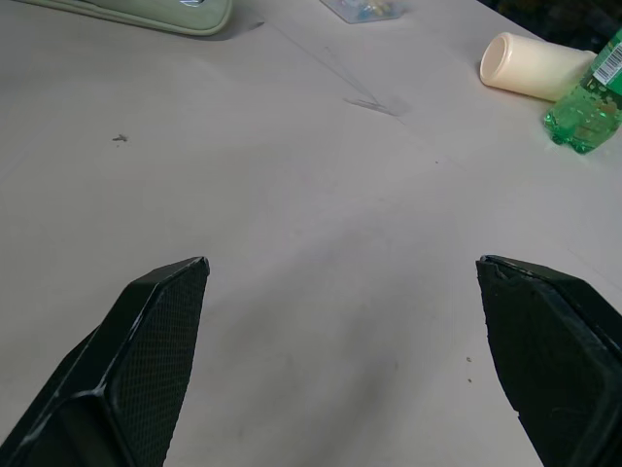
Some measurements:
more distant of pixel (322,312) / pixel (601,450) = Pixel (322,312).
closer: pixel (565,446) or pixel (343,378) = Pixel (565,446).
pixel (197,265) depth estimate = 9.6 centimetres.
